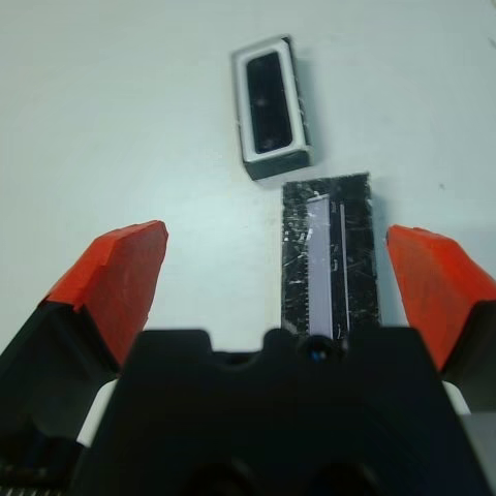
**I'm about to grab the box. How wide is it (mm)? A rough figure will do. Spell it out.**
forty-nine millimetres

**distance from camera to the box (mm)? A rough figure will do. Spell it out.**
two hundred nineteen millimetres

**Camera distance of the lid (mm)? A rough figure will do. Spell it out.**
one hundred eighty-one millimetres

